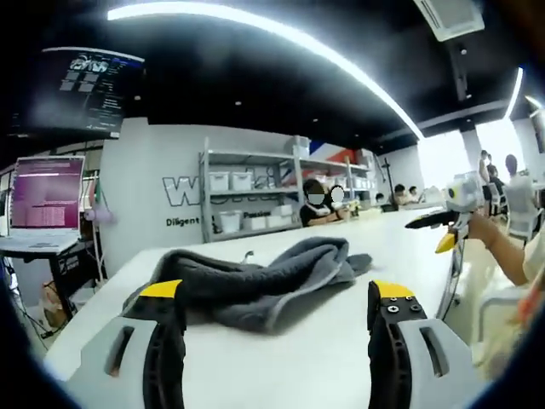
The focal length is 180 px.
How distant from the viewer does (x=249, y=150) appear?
3271 mm

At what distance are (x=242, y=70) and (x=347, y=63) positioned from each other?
1.357m

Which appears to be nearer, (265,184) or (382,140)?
(265,184)

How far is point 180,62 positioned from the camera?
1.484 meters

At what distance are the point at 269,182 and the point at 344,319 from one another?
329.3cm

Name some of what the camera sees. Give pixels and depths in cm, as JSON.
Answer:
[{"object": "grey towel", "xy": [255, 285], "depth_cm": 24.8}]

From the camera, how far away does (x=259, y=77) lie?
2107 millimetres

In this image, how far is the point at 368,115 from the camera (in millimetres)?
3239

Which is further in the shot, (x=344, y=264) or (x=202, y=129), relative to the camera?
(x=202, y=129)

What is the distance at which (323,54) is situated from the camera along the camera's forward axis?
1446 mm

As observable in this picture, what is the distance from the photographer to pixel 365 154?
471.1 centimetres

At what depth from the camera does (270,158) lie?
293.0cm

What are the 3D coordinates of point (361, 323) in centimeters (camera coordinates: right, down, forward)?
(11.0, 15.2, 17.4)

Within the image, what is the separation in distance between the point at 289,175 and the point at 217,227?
1.837m

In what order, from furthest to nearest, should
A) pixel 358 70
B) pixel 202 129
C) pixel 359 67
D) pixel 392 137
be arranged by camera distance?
pixel 392 137, pixel 202 129, pixel 359 67, pixel 358 70

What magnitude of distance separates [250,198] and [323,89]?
2262 mm

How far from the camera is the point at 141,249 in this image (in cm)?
204.7

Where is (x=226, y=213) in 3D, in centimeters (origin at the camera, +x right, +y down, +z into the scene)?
(-67.8, 12.9, 243.2)
